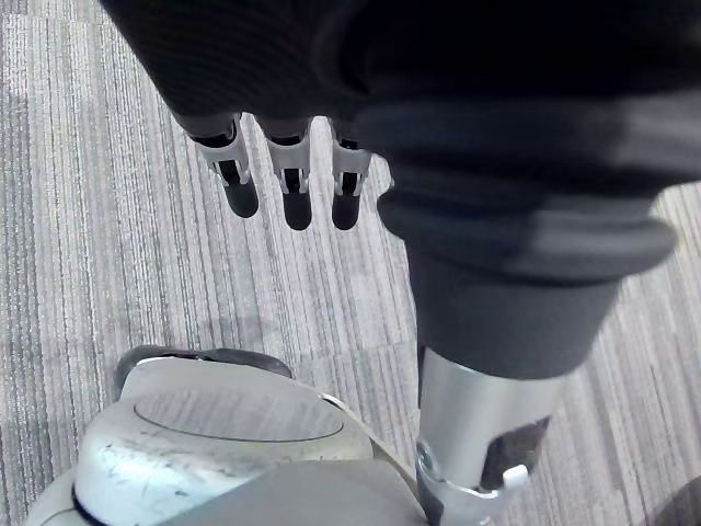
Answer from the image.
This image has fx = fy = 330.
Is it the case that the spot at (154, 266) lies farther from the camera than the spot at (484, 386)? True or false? true
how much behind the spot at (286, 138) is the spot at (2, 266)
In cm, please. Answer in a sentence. My estimate is 19.3 cm.
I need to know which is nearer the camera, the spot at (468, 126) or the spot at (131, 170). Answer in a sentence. That would be the spot at (468, 126).
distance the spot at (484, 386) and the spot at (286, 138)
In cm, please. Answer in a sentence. I get 10.6 cm.
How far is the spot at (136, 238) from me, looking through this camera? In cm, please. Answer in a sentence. I'd say 36.5 cm.
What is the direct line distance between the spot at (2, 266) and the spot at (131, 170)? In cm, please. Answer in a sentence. My estimate is 15.3 cm.
